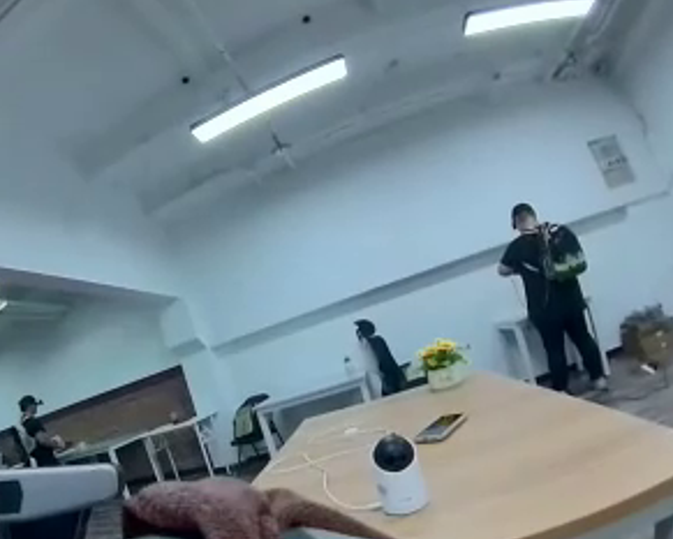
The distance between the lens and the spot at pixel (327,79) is 253.6 cm.
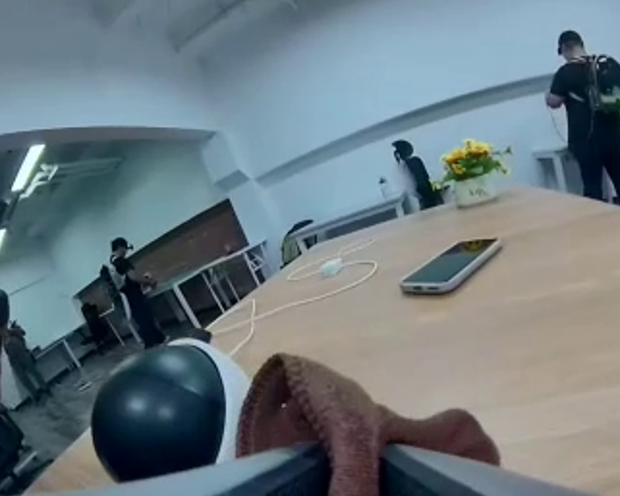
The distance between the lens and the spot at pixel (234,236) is 389.9 cm.
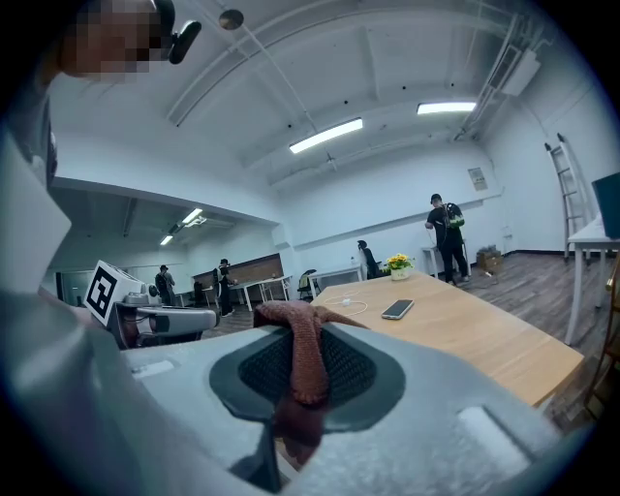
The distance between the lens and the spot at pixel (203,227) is 489.1 cm.
